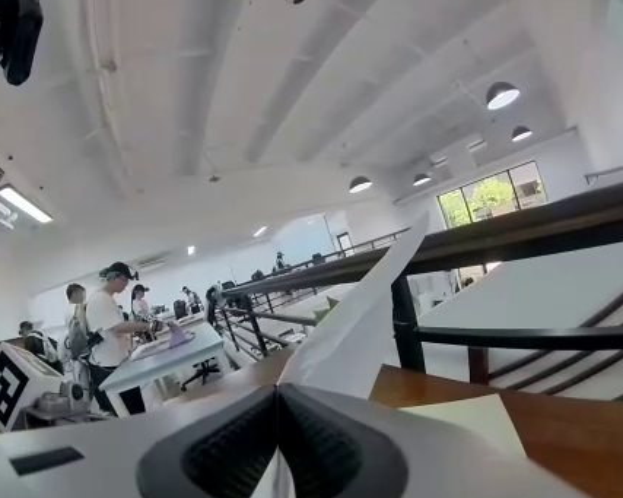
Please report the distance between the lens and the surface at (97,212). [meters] 2.97 m
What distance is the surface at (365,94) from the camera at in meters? 3.53 m
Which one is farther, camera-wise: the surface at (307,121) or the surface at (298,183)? the surface at (298,183)
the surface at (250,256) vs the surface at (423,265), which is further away the surface at (250,256)
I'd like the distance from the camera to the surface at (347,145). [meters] 4.90 m
